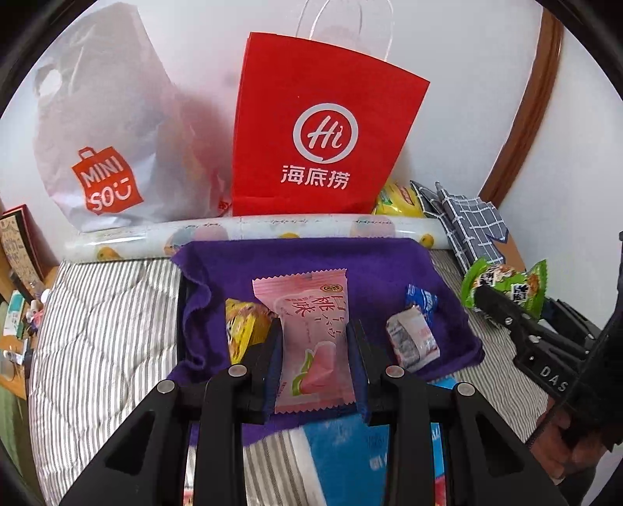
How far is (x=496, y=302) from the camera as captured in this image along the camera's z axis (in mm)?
131

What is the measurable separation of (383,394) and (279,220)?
0.26 meters

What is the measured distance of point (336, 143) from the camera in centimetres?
27.9

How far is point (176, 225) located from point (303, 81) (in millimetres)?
224

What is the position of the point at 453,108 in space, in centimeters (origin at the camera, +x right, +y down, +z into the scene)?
(29.9, -34.3, 37.7)

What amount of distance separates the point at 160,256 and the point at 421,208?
476 mm

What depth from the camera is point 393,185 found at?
17.97 inches

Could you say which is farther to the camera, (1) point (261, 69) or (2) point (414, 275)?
(2) point (414, 275)

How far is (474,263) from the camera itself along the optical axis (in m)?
0.17

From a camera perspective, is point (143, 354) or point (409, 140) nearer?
point (143, 354)

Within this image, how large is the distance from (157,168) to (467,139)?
2.064 feet

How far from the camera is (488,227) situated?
1.507 feet

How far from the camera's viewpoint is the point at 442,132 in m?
0.42

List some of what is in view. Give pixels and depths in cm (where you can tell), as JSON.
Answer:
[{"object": "striped bed", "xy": [105, 311]}, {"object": "green packet", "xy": [506, 284], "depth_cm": 13.5}, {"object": "purple cloth", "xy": [296, 265], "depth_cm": 30.4}, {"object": "pink packet", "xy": [310, 331], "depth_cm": 10.9}]

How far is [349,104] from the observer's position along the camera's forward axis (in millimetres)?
240

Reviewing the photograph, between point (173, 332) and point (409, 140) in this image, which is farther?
point (409, 140)

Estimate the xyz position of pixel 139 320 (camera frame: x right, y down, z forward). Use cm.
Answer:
(-19.6, 6.1, 20.7)

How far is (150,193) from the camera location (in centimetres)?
22.2
